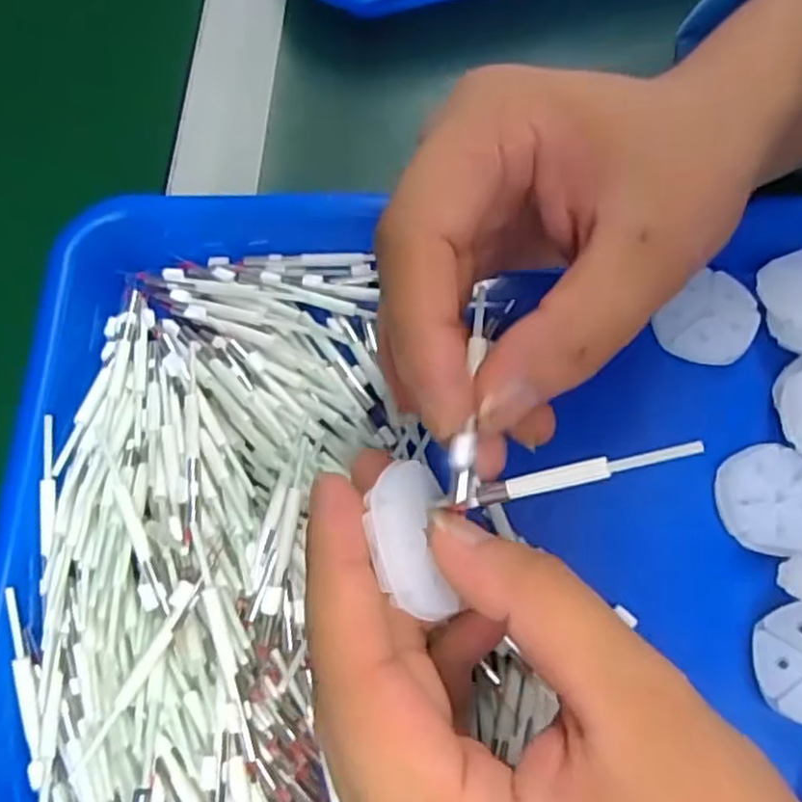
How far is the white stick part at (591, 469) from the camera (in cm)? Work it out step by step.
Opposite edges: (476, 498), (703, 444)
Actual size: about 5.5 cm
Apparent size = sqrt((703 - 476)^2 + (498 - 444)^2) = 233 px
Focal length: about 720 px
Depth = focal length * actual size / apparent size = 720 * 5.5 / 233 = 17.0 cm
